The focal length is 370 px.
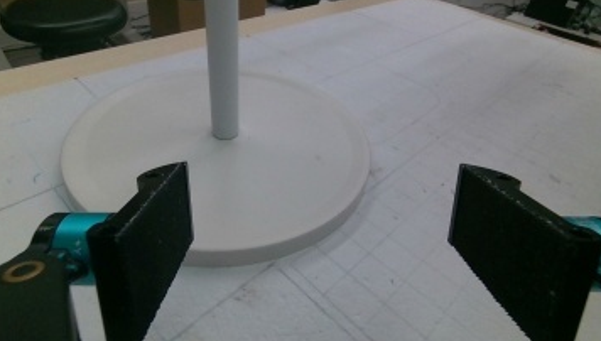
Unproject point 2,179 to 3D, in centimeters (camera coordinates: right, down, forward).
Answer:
(-18.3, 0.6, 21.4)

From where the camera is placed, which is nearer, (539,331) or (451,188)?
(539,331)

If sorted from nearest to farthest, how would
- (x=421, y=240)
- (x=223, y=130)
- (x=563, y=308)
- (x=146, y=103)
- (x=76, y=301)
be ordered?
(x=563, y=308) < (x=76, y=301) < (x=421, y=240) < (x=223, y=130) < (x=146, y=103)

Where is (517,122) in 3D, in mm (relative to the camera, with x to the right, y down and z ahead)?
(208, -46, 359)

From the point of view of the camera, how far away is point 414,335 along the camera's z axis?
0.174 m

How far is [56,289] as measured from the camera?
0.179ft

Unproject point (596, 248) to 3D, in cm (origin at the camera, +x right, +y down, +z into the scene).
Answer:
(5.3, 1.4, 6.8)

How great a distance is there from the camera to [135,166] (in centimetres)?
22.1

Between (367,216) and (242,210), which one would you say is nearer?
(242,210)

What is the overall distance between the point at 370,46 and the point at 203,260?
381mm

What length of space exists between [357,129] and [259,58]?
170 millimetres

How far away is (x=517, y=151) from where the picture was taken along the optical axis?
12.50 inches

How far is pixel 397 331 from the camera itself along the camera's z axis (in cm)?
17.3

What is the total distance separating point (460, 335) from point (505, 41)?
0.518m

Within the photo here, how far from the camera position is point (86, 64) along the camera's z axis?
34.3 centimetres

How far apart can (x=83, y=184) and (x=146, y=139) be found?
0.175 feet

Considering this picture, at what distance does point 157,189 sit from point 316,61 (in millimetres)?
358

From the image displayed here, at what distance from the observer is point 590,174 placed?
30.3 cm

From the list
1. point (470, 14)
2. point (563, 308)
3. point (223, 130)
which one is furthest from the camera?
point (470, 14)

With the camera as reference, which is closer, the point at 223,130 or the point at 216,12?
the point at 216,12

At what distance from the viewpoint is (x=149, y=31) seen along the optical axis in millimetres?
1840

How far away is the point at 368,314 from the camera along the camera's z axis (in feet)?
0.585

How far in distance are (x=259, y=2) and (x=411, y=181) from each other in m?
1.594
